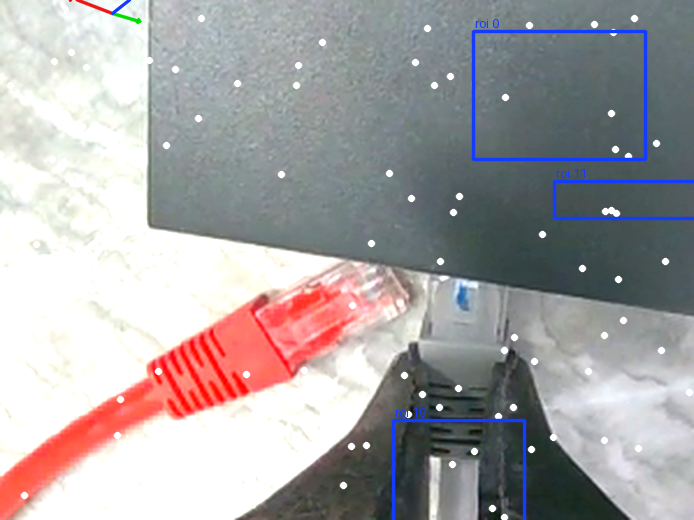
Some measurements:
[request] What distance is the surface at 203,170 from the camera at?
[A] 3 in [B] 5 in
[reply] B
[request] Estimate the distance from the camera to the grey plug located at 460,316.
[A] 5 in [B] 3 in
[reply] A
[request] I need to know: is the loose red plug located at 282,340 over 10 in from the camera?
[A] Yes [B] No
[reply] B
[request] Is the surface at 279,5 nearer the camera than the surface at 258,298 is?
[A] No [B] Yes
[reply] B
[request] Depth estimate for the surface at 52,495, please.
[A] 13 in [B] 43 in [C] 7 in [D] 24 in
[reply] C
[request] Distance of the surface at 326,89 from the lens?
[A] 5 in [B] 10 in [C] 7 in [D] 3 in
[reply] A
